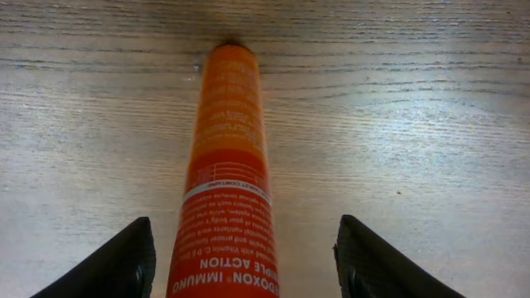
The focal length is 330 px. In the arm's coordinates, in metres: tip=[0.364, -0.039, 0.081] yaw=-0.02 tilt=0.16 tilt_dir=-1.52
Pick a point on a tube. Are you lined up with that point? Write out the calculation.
Tube: pixel (227, 158)
Where the gripper would land: (245, 79)
Offset right in the image ≈ -0.005 m
Offset up in the image ≈ 0.019 m, after correcting for the viewing angle (in raw pixels, the point is below the landing spot)
Image right, in the arm's axes = (cos(yaw), sin(yaw)) = (cos(-0.02), sin(-0.02)) = (1.000, -0.020)
Image up, in the arm's axes = (-sin(yaw), cos(yaw)) = (0.020, 1.000)
Move = offset right × image right + offset up × image up = -0.005 × (1.000, -0.020) + 0.019 × (0.020, 1.000) = (-0.005, 0.019) m
Target = tip + move = (0.364, -0.039) + (-0.005, 0.019) = (0.359, -0.020) m
Length of the move = √((-0.005)² + 0.019²) = 0.01965 m
Lined up (within 0.02 m)? 0.01965 < 0.02, so yes
